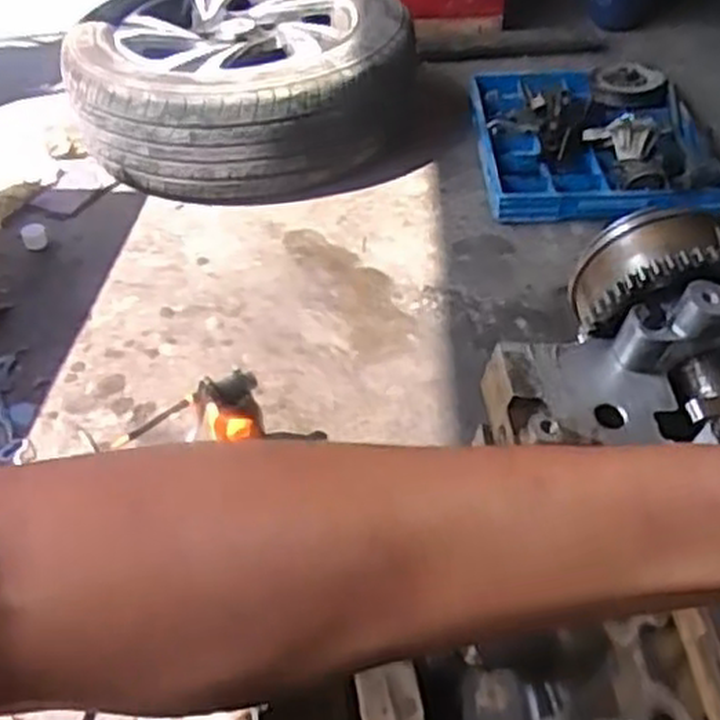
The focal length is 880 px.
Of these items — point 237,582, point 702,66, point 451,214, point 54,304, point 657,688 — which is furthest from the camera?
point 702,66

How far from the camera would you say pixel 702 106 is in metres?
1.775

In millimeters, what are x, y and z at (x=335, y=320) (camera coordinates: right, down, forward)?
(-35, -55, 1215)

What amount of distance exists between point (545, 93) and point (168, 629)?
1.613 metres

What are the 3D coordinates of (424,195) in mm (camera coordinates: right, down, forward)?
(111, -291, 1547)

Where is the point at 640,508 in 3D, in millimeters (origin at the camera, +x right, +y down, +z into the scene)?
(81, 43, 261)

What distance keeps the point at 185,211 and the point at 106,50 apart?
32.5 centimetres

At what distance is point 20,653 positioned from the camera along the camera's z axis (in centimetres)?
25.8

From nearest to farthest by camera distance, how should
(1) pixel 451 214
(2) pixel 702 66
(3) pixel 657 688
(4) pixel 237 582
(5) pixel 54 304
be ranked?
(4) pixel 237 582, (3) pixel 657 688, (5) pixel 54 304, (1) pixel 451 214, (2) pixel 702 66

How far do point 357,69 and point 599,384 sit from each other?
1.182 meters

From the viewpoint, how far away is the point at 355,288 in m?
1.304

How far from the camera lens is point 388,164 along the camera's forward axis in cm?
158.0

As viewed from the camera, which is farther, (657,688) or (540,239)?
(540,239)

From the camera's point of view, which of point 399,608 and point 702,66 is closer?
point 399,608

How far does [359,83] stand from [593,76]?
1.650ft

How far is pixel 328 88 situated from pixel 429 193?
0.868 ft

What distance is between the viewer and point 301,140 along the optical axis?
1.460 meters

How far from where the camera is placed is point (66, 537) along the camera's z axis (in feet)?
0.863

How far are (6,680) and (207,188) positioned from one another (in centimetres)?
133.7

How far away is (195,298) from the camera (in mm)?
1328

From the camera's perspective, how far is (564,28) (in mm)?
2032

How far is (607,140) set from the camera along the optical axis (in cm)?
147.7

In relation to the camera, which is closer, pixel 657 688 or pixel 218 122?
pixel 657 688
